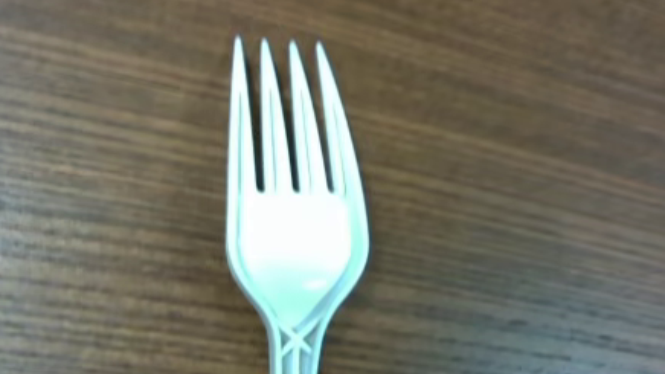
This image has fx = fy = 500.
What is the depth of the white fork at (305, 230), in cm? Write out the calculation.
True size ≈ 3.0 cm
Endpoints: (228, 229), (366, 232)
Size in pixels = √((366 - 228)² + (232 - 229)²) = 138 px
Distance from the camera = focal length × true size / size in pixels = 500 × 3.0 / 138 = 10.9 cm
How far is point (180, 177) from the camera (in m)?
0.104
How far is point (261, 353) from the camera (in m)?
0.103
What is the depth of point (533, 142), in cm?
12.0
